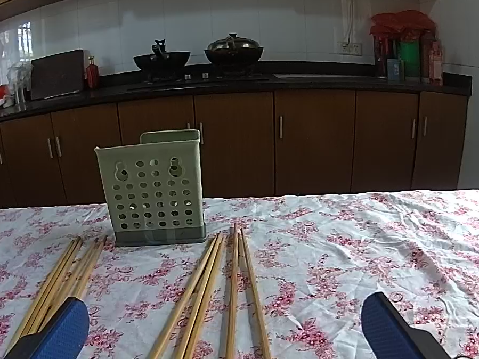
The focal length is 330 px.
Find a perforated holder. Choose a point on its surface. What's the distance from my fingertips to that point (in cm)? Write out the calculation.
Where the fingertips would meet: at (228, 294), depth ≈ 12.9 cm
Perforated holder: at (151, 181), depth ≈ 40.6 cm
Ahead = object depth − fingertip depth = 40.6 − 12.9 = 27.7 cm
Right of the fingertips ≈ -9.5 cm
Down from the fingertips ≈ -6.5 cm
Straight-line distance = √(ahead² + right² + down²) = √(27.7² + (-9.5)² + (-6.5)²) = 30.0 cm
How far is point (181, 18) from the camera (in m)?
1.817
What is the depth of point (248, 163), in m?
1.613
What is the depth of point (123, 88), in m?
1.658
